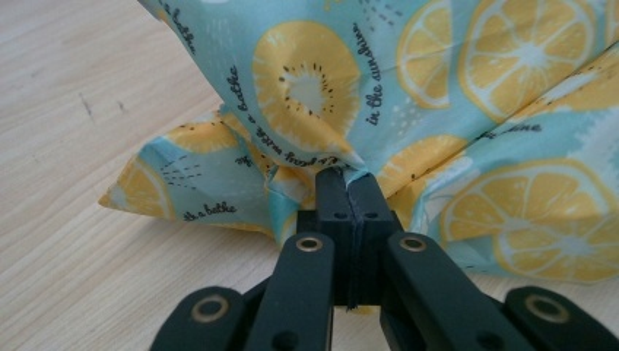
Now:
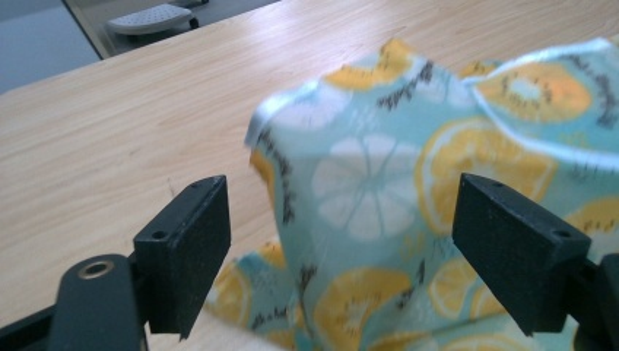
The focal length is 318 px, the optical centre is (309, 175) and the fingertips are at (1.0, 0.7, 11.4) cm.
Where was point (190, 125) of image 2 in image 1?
[101, 38]
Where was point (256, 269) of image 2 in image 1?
[167, 160]
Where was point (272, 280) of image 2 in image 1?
[193, 172]
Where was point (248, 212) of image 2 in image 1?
[172, 112]
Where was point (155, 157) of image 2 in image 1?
[62, 75]
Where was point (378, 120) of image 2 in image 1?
out of view
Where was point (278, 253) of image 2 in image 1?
[199, 133]
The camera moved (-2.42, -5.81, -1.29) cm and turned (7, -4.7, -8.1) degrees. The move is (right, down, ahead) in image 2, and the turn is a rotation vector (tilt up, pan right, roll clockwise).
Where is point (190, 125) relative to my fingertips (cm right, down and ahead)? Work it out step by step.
Same point in image 1: (101, 38)
Lens distortion: small
Corrected for the turn = (101, 38) rotated by (-7, 4.7, 8.1) degrees = (161, 64)
Parallax in y = 64 − 125 = -61 px
Pixels from centre = 64 − 175 = -111 px
Depth = (focal length × move down − pixels from centre × move ahead) / parallax = (318 × (-5.81) − (-111) × (-1.29)) / (-61) = (-1847.58 − 143.19) / (-61) = -1990.77 / (-61) = 32.6 cm
Right of the camera = (x − centre x) × depth / focal length = (190 − 309) × 32.6 / 318 = -12.2 cm
Down from the camera = (y − centre y) × depth / focal length = (125 − 175) × 32.6 / 318 = -5.1 cm
From the fingertips = (right, down, depth) − fingertips = (-12.2, -5.1, 32.6) − (1.0, 0.7, 11.4) = (-13.2, -5.8, 21.2) cm
Between the fingers? no
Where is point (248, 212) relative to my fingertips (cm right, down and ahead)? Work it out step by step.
Same point in image 1: (172, 112)
Lens distortion: small
Corrected for the turn = (172, 112) rotated by (-7, 4.7, 8.1) degrees = (211, 137)
Parallax in y = 137 − 212 = -75 px
Pixels from centre = 137 − 175 = -38 px
Depth = (focal length × move down − pixels from centre × move ahead) / parallax = (318 × (-5.81) − (-38) × (-1.29)) / (-75) = (-1847.58 − 49.02) / (-75) = -1896.6 / (-75) = 25.3 cm
Right of the camera = (x − centre x) × depth / focal length = (248 − 309) × 25.3 / 318 = -4.9 cm
Down from the camera = (y − centre y) × depth / focal length = (212 − 175) × 25.3 / 318 = 2.9 cm
From the fingertips = (right, down, depth) − fingertips = (-4.9, 2.9, 25.3) − (1.0, 0.7, 11.4) = (-5.9, 2.2, 13.9) cm
Between the fingers? no
